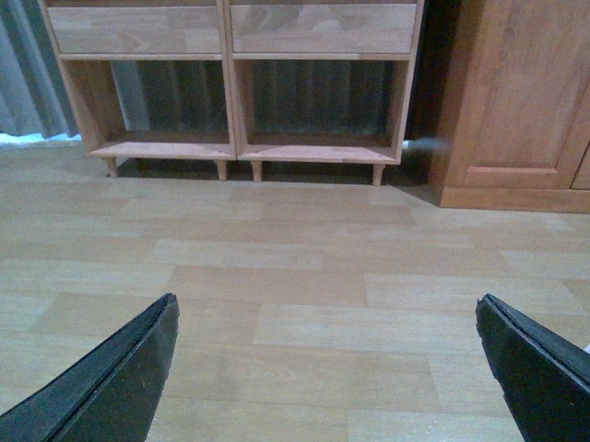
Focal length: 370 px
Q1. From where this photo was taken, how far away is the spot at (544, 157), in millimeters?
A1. 1165mm

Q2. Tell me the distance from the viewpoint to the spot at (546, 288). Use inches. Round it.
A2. 36in

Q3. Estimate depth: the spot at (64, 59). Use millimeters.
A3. 1235mm

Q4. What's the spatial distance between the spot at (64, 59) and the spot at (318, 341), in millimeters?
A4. 1252mm

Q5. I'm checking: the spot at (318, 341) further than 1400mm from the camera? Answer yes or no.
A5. no

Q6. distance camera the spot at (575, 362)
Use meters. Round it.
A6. 0.07m

